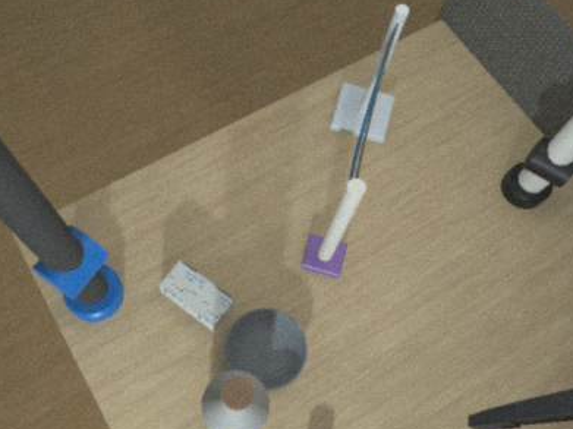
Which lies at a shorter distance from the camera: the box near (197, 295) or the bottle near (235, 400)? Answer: bottle
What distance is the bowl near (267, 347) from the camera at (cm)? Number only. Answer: 84.4
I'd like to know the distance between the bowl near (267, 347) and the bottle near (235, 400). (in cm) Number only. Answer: 31.9
